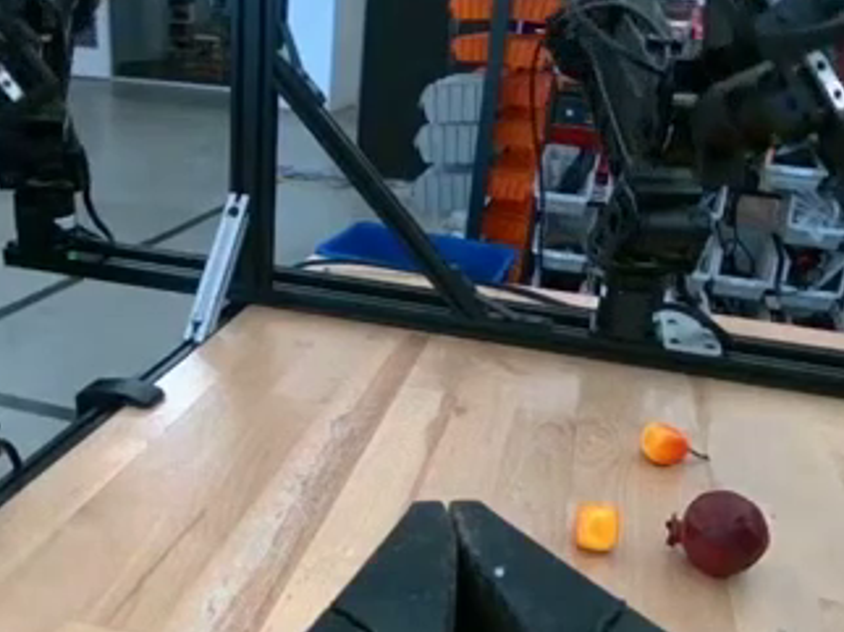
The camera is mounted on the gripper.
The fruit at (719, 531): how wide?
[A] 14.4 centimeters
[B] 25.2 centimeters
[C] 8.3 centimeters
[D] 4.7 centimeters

[D]

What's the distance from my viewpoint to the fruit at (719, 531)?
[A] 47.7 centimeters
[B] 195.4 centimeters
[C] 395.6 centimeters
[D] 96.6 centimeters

[A]

